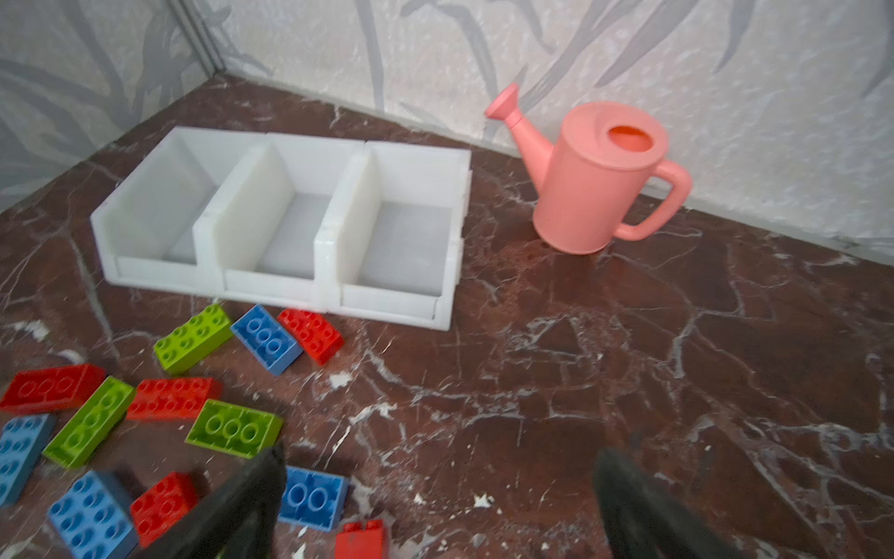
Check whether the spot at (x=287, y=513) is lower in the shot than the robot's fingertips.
Yes.
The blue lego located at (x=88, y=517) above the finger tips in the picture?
No.
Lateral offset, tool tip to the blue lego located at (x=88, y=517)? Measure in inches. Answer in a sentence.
Relative to the jaws, the side-to-side position of the blue lego located at (x=88, y=517) is 10 in left.
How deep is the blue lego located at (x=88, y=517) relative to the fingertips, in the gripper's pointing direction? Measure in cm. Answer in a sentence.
Looking down the gripper's axis, the fingertips are behind the blue lego located at (x=88, y=517) by 8 cm.
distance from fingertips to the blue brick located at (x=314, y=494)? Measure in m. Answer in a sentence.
The blue brick located at (x=314, y=494) is located 0.20 m from the end effector's fingertips.
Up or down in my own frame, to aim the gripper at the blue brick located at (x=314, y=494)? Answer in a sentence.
For pointing at the blue brick located at (x=314, y=494), the required vertical shift in the gripper's frame is down.
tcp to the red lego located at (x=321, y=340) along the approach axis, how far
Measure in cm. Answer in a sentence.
The along-axis distance from the fingertips to the red lego located at (x=321, y=340) works out to 18 cm.
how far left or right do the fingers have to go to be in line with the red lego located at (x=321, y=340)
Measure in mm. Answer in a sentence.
To line the gripper up with the red lego located at (x=321, y=340), it needs to move 105 mm left.
